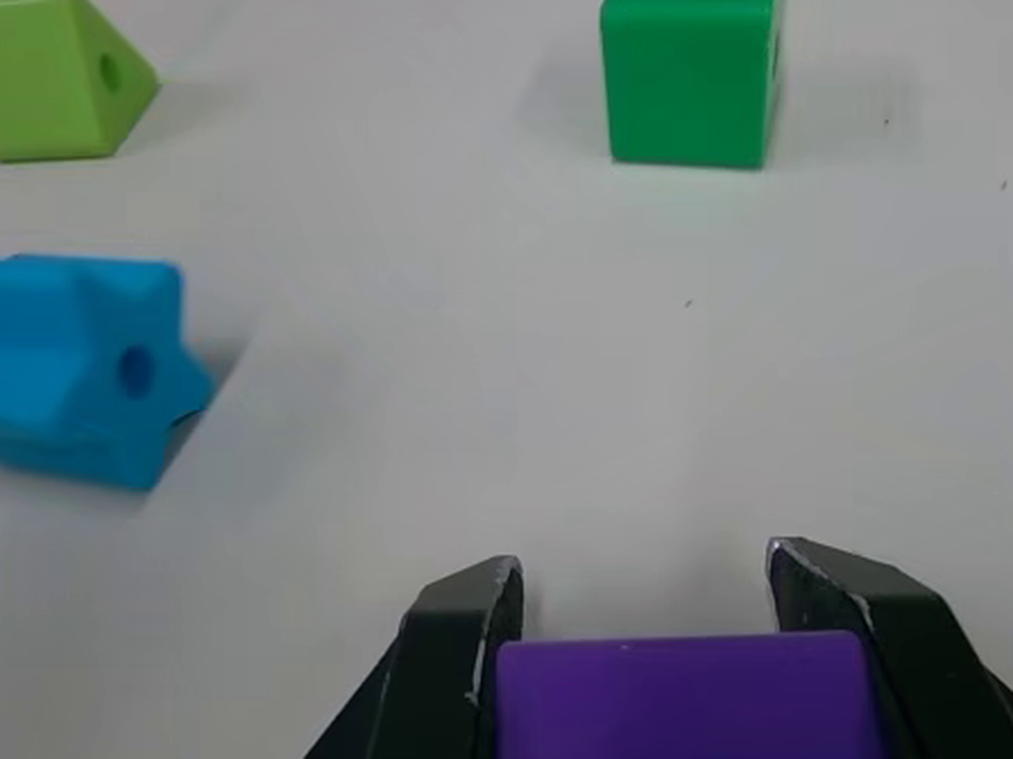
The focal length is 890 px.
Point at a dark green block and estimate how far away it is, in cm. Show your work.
Location: (690, 41)
Endpoints: (606, 71), (778, 71)
Apparent span = 778 - 606 = 172 px
Physical span ~ 2.9 cm
Depth = focal length * physical span / apparent span = 890 * 2.9 / 172 = 15.0 cm
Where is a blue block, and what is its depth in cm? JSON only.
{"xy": [71, 377], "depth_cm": 11.1}
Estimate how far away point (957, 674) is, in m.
0.07
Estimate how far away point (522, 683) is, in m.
0.07
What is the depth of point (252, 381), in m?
0.14
